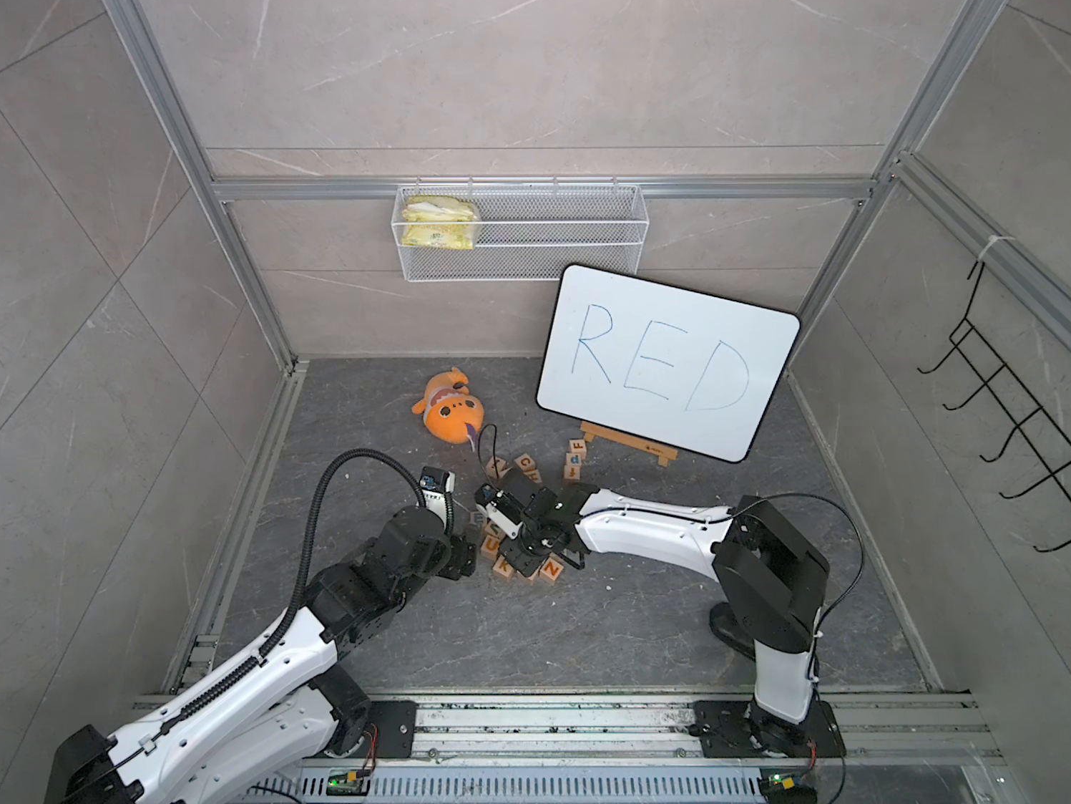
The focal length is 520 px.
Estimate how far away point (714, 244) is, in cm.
104.6
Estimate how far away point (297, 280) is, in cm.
111.2
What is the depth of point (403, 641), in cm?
83.6
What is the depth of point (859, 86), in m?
0.83
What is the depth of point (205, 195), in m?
0.92
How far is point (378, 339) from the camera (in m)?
1.24
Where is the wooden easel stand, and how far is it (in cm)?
(664, 454), 101.0 cm
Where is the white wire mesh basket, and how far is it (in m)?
(470, 230), 0.894 m
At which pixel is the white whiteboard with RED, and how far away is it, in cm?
(625, 354), 97.3 cm
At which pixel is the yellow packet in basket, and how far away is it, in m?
(445, 223), 0.894 m
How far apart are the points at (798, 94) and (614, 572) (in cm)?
84.1
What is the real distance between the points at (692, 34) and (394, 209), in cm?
52.3
